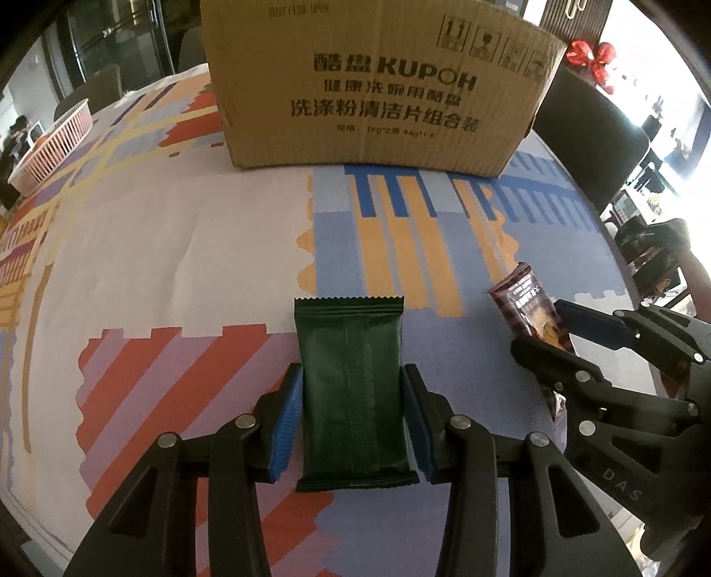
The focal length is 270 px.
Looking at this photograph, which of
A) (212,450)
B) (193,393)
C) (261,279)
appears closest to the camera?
(212,450)

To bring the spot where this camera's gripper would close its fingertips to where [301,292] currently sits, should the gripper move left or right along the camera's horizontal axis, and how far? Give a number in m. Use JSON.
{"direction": "left", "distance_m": 0.028}

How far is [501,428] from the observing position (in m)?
0.124

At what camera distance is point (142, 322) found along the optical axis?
0.445 ft

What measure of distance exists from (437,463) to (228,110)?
21.5cm

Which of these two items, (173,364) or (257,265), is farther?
(257,265)

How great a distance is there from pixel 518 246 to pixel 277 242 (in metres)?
0.174

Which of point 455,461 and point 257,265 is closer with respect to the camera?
point 455,461

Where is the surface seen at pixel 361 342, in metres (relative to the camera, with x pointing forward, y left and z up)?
(0.119, -0.004, -0.018)

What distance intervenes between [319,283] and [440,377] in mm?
84

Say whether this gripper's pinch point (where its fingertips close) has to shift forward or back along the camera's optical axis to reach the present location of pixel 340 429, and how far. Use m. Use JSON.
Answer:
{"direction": "back", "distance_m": 0.025}

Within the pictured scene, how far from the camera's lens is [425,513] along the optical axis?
0.343 feet

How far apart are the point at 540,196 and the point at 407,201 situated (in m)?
0.151

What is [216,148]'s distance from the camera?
8.14 inches

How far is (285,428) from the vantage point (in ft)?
0.268

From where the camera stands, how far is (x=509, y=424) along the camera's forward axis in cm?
12.5

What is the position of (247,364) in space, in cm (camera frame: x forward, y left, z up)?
(13.2, 5.5, -3.3)

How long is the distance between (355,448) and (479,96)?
21.8 centimetres

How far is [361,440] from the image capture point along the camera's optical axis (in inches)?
4.11

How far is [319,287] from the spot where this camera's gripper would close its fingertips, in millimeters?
52

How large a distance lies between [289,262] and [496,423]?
0.151 meters

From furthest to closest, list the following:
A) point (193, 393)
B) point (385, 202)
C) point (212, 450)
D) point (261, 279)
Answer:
point (385, 202)
point (261, 279)
point (193, 393)
point (212, 450)

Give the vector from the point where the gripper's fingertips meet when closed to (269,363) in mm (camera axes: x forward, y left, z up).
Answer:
(3, 42, 3)

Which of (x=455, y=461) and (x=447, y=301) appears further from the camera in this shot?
(x=447, y=301)

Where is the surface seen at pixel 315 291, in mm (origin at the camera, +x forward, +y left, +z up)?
(152, 21, 6)

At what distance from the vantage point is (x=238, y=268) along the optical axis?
155mm

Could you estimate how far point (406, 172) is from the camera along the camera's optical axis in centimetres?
20.0
